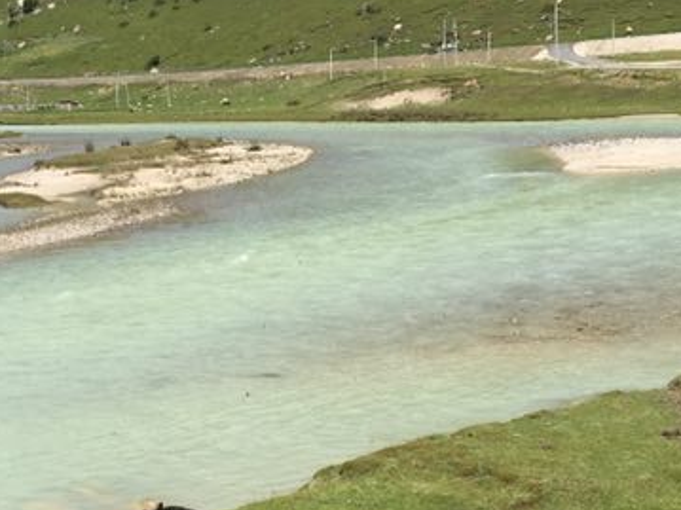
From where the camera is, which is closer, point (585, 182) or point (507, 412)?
point (507, 412)

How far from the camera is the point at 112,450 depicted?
79.0 ft

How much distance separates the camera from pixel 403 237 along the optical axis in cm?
5076

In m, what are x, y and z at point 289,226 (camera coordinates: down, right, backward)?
(-1.59, -2.98, -56.55)

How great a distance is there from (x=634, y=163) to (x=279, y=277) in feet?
115

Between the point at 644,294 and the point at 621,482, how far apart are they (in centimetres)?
1918

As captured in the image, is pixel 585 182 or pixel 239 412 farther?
pixel 585 182

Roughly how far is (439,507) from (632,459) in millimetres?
4314

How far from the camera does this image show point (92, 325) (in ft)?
120

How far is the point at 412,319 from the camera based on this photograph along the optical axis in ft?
115

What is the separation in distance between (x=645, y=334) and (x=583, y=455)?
12560 millimetres

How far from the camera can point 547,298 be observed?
121ft

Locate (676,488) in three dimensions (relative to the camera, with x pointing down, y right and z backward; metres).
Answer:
(4.22, 5.99, -18.24)

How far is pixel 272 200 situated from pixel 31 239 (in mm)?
17259

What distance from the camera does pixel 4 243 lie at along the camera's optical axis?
55083mm

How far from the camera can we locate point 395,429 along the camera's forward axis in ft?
80.6

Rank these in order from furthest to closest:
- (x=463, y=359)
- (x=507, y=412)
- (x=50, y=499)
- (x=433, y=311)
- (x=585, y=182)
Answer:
(x=585, y=182)
(x=433, y=311)
(x=463, y=359)
(x=507, y=412)
(x=50, y=499)

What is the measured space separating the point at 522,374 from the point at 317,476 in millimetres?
9471

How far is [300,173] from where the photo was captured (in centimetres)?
7934

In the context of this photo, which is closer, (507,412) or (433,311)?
(507,412)

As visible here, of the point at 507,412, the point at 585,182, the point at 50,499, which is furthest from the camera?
the point at 585,182

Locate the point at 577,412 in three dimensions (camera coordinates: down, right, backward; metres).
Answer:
(3.61, 5.35, -22.98)

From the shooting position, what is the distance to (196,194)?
7211 centimetres
